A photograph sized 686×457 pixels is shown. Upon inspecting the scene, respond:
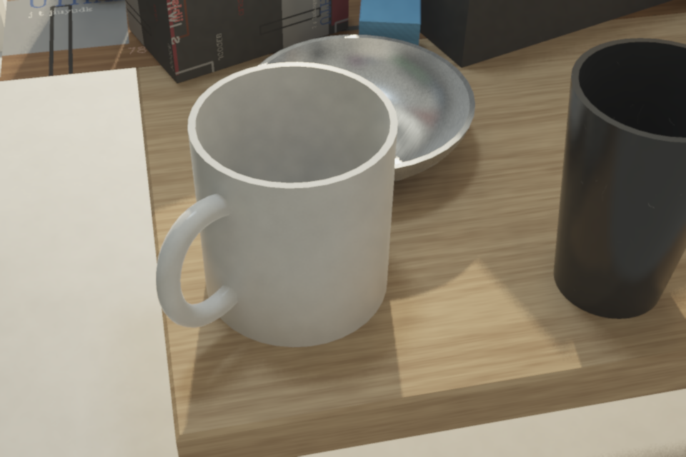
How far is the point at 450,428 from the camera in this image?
1.429ft

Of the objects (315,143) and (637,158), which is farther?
(315,143)

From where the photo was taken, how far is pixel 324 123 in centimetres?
45.1

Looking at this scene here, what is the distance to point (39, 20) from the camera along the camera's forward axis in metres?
0.636

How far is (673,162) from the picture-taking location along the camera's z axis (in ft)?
1.226

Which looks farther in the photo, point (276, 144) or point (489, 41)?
point (489, 41)

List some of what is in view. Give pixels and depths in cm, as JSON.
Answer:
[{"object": "mug", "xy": [286, 233], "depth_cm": 38.7}]

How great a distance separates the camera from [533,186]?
52.0 cm

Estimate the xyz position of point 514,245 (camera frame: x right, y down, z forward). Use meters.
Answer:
(0.086, 0.009, 0.486)

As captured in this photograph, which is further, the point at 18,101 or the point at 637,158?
the point at 18,101

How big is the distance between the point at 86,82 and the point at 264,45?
3.733 ft

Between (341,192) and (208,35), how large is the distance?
0.234m

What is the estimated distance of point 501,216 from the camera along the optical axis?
0.501m

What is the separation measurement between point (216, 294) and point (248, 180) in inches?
2.74

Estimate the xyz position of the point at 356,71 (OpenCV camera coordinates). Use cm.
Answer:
(0.8, -9.3, 57.2)

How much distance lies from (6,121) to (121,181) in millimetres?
259

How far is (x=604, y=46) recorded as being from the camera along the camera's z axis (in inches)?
16.32

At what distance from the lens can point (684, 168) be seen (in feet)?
1.234
